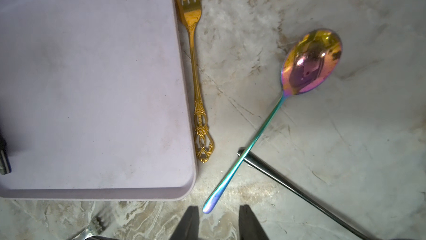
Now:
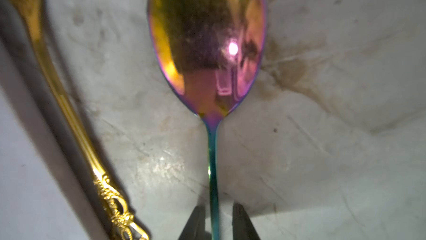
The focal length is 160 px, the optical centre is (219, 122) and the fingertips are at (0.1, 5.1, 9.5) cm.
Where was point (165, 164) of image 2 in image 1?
[229, 98]
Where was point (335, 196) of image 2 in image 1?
[326, 121]
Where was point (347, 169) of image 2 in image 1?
[330, 101]
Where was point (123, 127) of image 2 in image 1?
[213, 77]
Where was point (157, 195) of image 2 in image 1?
[222, 117]
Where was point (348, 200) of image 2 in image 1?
[335, 124]
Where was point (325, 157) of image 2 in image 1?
[316, 94]
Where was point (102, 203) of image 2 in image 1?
[194, 119]
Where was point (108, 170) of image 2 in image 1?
[201, 100]
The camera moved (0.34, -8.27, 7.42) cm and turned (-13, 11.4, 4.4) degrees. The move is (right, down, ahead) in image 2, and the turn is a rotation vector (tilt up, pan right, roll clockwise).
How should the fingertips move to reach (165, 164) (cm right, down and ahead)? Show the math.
In image 1: (229, 98)
Lens distortion: small
Without the rotation = (229, 98) rotated by (13, -11.4, -4.4) degrees = (193, 59)
Parallax in y = 59 - 164 = -105 px
Pixels from centre = 59 - 122 = -63 px
Depth = (focal length * move down - pixels from centre * move ahead) / parallax = (160 * (-8.27) - (-63) * 7.42) / (-105) = (-1323.2 - (-467.46)) / (-105) = -855.74 / (-105) = 8.1 cm
Right of the camera = (x - centre x) * depth / focal length = (165 - 219) * 8.1 / 160 = -2.7 cm
Down from the camera = (y - centre y) * depth / focal length = (164 - 122) * 8.1 / 160 = 2.1 cm
From the fingertips = (right, down, depth) - fingertips = (-2.7, 2.1, 8.1) - (0.1, 5.1, 9.5) = (-2.8, -3.0, -1.4) cm
Between the fingers? no
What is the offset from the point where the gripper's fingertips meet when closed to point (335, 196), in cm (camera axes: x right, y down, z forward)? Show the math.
In image 1: (326, 121)
Lens distortion: small
Without the rotation = (326, 121) rotated by (13, -11.4, -4.4) degrees = (286, 79)
Parallax in y = 79 - 196 = -117 px
Pixels from centre = 79 - 122 = -43 px
Depth = (focal length * move down - pixels from centre * move ahead) / parallax = (160 * (-8.27) - (-43) * 7.42) / (-117) = (-1323.2 - (-319.06)) / (-117) = -1004.14 / (-117) = 8.6 cm
Right of the camera ≈ 6.2 cm
Down from the camera ≈ 3.7 cm
From the fingertips = (right, down, depth) - fingertips = (6.2, 3.7, 8.6) - (0.1, 5.1, 9.5) = (6.1, -1.4, -0.9) cm
Between the fingers? no
